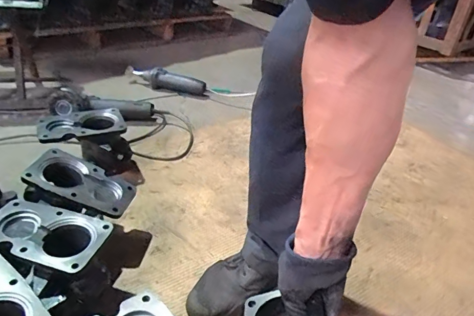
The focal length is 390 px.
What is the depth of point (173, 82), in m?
1.34
